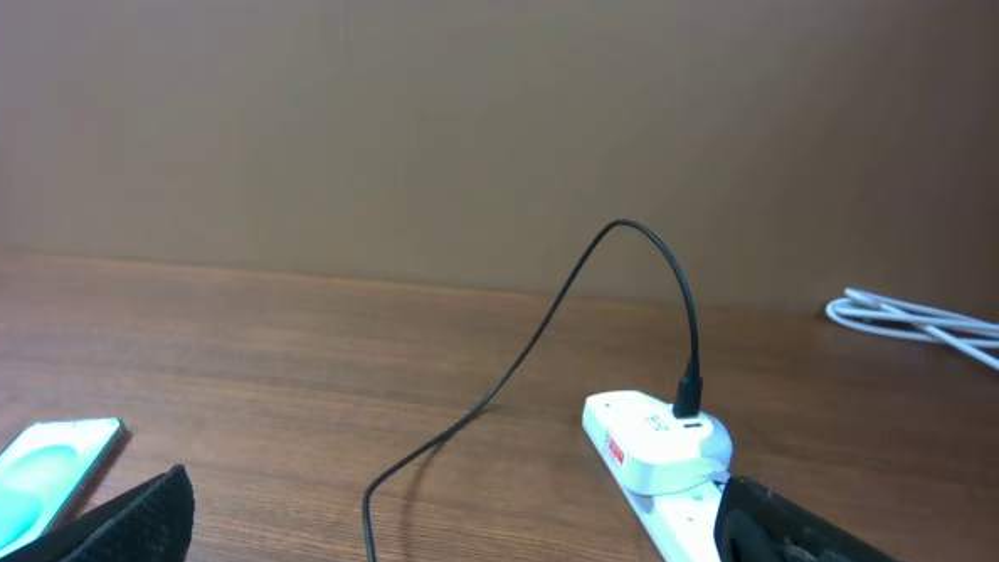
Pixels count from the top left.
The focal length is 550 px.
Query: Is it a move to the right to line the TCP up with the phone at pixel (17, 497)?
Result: No
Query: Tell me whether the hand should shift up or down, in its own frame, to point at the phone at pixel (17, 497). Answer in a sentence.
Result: For pointing at the phone at pixel (17, 497), the required vertical shift in the tool frame is down.
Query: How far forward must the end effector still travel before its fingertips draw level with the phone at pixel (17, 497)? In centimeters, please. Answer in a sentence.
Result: The forward offset of the phone at pixel (17, 497) from the gripper's fingertips along the approach axis is 17 centimeters.
